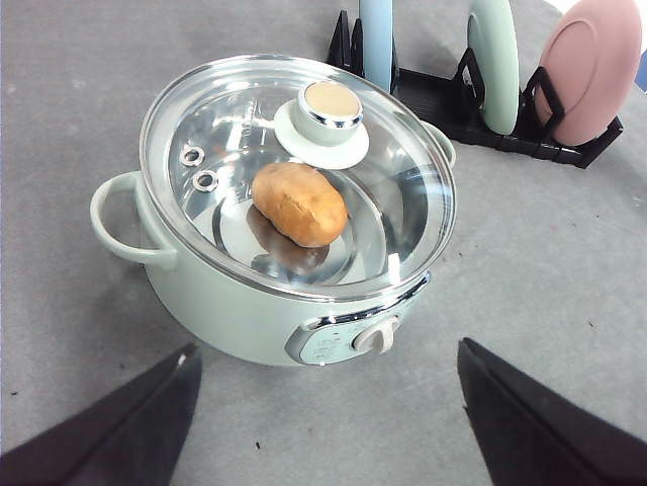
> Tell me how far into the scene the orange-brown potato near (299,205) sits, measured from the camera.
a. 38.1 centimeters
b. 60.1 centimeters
a
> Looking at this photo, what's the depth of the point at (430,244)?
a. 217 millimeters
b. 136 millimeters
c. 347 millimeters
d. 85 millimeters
c
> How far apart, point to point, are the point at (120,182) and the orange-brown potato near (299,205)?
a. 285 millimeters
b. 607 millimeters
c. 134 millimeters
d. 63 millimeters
c
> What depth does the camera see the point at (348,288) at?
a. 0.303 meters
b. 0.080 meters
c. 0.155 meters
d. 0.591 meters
a
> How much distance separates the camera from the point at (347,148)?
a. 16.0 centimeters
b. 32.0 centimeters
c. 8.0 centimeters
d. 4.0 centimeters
b
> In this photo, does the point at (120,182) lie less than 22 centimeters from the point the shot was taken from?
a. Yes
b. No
b
